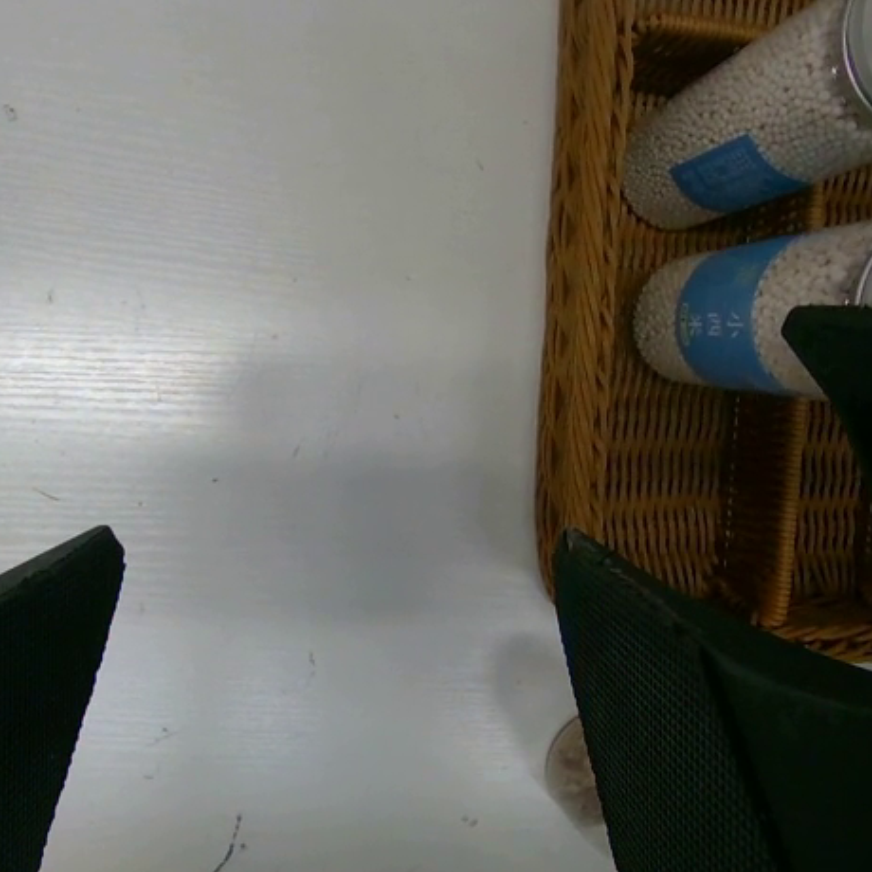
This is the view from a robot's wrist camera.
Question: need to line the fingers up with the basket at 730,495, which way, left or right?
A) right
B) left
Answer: A

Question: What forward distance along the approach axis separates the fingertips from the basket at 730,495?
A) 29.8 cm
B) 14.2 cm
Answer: B

